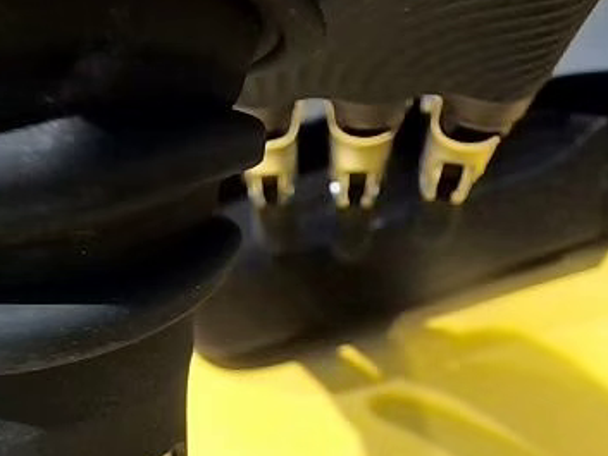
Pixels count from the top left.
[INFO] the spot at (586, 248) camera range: 25.2 centimetres
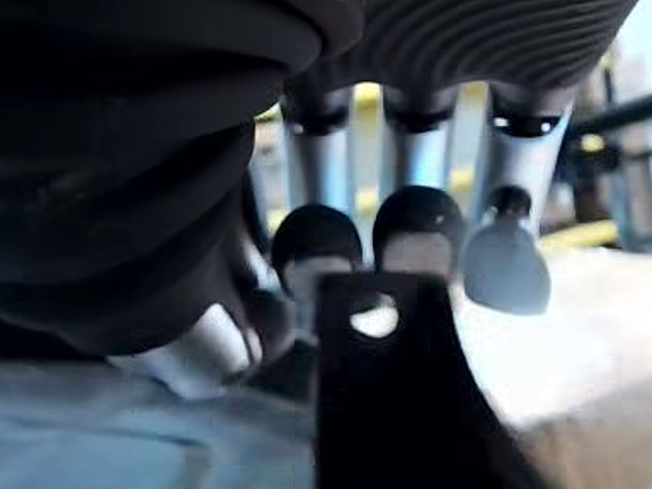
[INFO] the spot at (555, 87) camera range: 10.9 centimetres
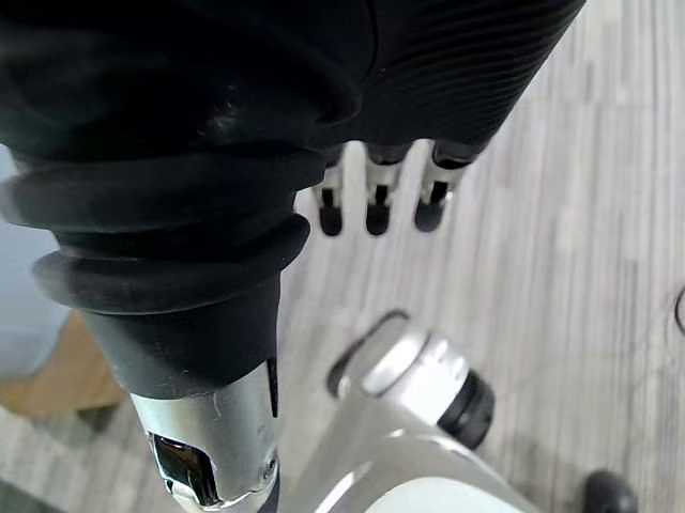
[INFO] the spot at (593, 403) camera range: 52.9 centimetres
